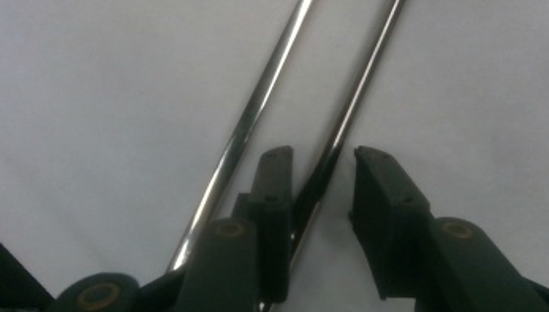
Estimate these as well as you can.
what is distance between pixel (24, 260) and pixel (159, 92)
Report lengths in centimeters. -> 7.2 cm.
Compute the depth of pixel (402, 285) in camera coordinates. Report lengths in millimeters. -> 73 mm.
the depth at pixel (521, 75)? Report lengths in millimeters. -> 105 mm.
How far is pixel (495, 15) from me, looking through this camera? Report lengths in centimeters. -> 10.4 cm.
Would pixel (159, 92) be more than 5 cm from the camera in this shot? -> Yes.
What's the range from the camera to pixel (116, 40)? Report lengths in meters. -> 0.110 m.
